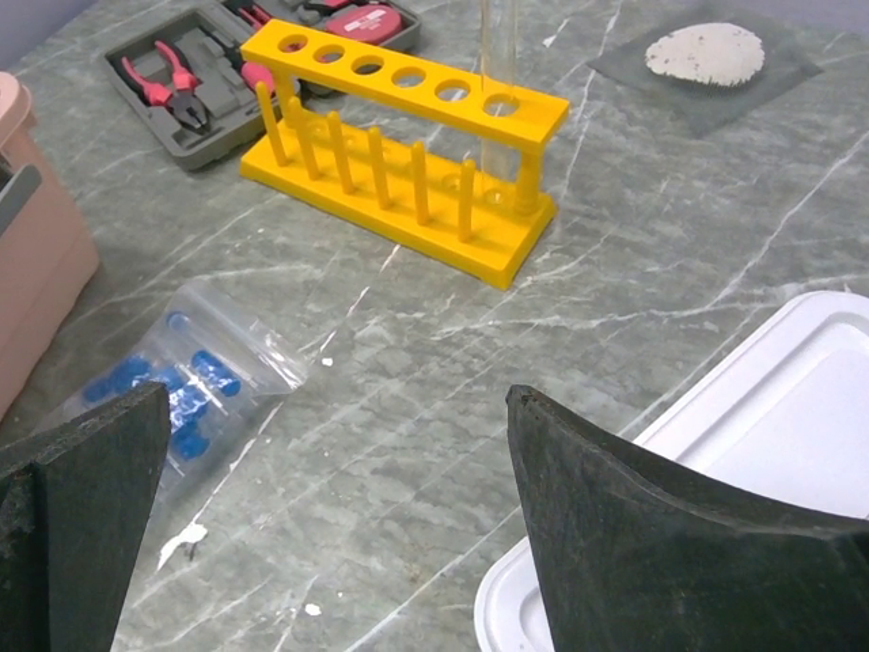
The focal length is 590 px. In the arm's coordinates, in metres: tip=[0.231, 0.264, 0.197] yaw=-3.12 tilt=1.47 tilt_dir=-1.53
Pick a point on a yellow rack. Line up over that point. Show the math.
Yellow rack: pixel (401, 200)
Where the gripper would land: (411, 563)
Gap right in the picture ≈ 0.006 m
Gap up in the picture ≈ 0.239 m
Picture right, in the arm's axes = (cos(yaw), sin(yaw)) = (cos(-3.12), sin(-3.12)) = (-1.000, -0.022)
Picture up, in the arm's axes = (-sin(yaw), cos(yaw)) = (0.022, -1.000)
Move = gap right × picture right + gap up × picture up = 0.006 × (-1.000, -0.022) + 0.239 × (0.022, -1.000) = (-0.001, -0.239) m
New position = tip + move = (0.231, 0.264) + (-0.001, -0.239) = (0.230, 0.025) m
Length of the move = √((-0.001)² + (-0.239)²) = 0.239 m
Lined up to begin with (within 0.02 m)? 0.239 ≥ 0.02, so no
